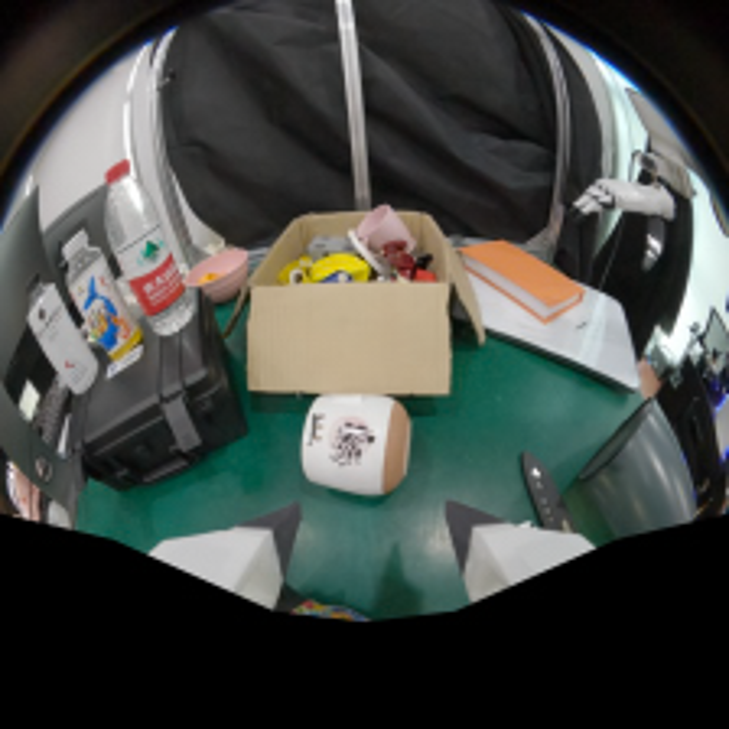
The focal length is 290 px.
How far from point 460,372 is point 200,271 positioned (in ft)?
1.985

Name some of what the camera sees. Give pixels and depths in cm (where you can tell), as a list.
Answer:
- white cup [356,444]: 21.9 cm
- water bottle [144,258]
- pink bowl [216,275]
- black case [154,421]: 22.6 cm
- open cardboard box [349,333]: 31.2 cm
- green mat [489,440]: 30.2 cm

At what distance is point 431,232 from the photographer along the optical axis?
0.434 metres

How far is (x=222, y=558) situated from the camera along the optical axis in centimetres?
6.7

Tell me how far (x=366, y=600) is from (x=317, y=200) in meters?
0.720

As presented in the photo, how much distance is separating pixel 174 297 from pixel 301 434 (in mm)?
219

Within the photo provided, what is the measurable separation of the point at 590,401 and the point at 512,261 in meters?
0.314

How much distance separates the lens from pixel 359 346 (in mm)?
310

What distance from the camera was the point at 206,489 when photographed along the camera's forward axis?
27.8 centimetres

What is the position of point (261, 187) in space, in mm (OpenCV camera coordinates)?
(-242, -423, 540)

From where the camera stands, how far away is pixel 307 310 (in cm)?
32.1

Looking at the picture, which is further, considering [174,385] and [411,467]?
[411,467]

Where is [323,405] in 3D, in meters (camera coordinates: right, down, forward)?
(-0.035, 0.033, 0.243)

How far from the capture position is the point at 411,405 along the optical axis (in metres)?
0.345

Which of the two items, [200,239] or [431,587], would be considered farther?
[200,239]

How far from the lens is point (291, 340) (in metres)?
0.322

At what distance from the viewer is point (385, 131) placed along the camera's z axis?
1.390ft

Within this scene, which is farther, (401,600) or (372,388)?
(372,388)
